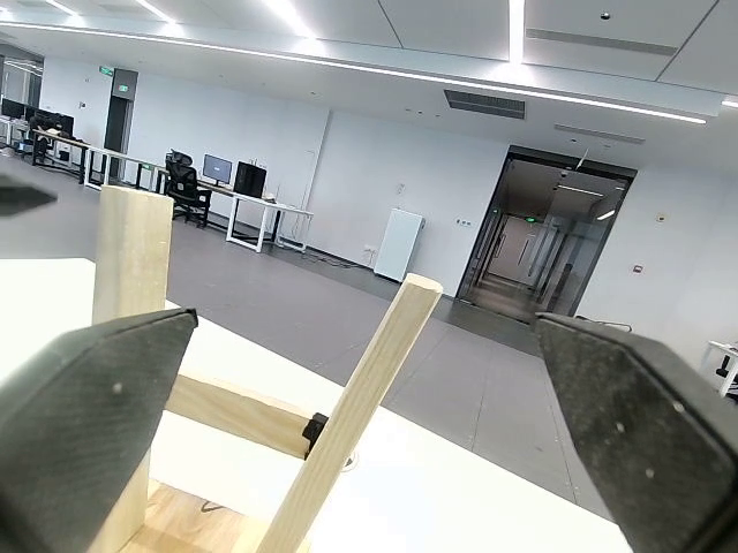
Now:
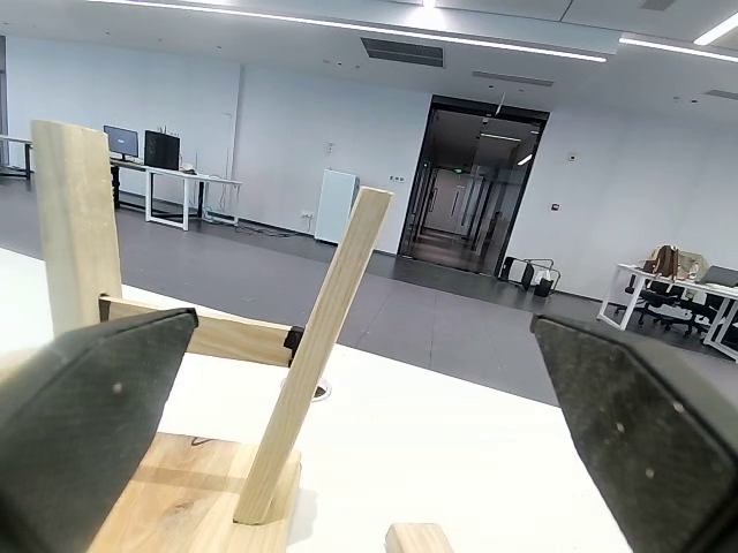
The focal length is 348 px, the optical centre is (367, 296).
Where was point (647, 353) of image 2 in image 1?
on the gripper
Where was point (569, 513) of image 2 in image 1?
out of view
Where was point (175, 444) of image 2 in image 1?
[186, 505]
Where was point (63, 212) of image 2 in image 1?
[115, 274]
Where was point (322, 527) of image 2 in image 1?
out of view
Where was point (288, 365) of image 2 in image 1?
[304, 458]
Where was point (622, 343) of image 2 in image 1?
on the gripper
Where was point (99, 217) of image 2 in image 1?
[151, 277]
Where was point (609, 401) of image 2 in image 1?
on the gripper
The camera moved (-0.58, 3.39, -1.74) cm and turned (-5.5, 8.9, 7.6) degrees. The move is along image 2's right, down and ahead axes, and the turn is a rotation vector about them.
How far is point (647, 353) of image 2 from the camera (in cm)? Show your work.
In image 1: it moves with the camera, so can't triangulate
Estimated depth ≈ 6.1 cm
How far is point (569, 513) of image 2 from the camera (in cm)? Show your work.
In image 1: out of view, so can't triangulate
Estimated depth ≈ 29.7 cm
